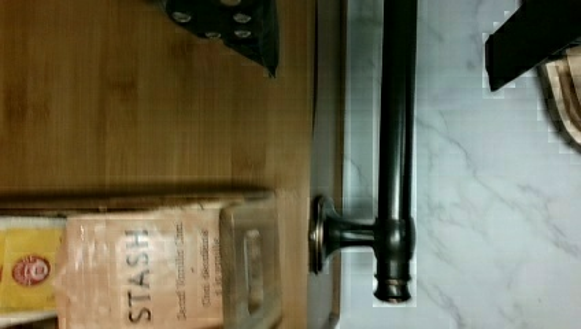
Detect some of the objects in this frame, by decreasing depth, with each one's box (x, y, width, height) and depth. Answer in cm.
yellow tea packet: [0, 228, 63, 82], 23.2 cm
orange tea packet: [55, 203, 168, 126], 21.5 cm

